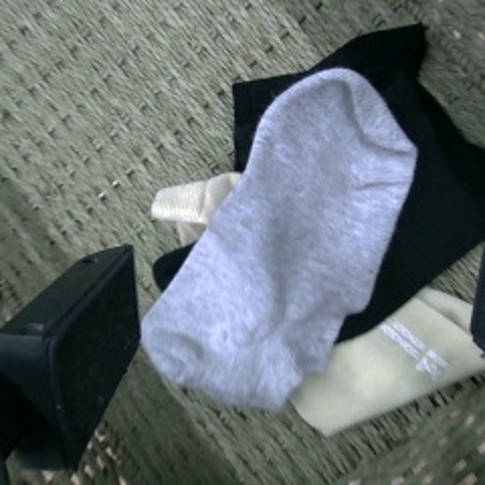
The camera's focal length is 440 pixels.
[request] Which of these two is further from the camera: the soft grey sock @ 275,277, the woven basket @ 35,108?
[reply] the woven basket
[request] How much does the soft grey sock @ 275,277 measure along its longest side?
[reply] roughly 12.7 centimeters
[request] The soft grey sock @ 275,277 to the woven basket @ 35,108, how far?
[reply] roughly 17.0 centimeters
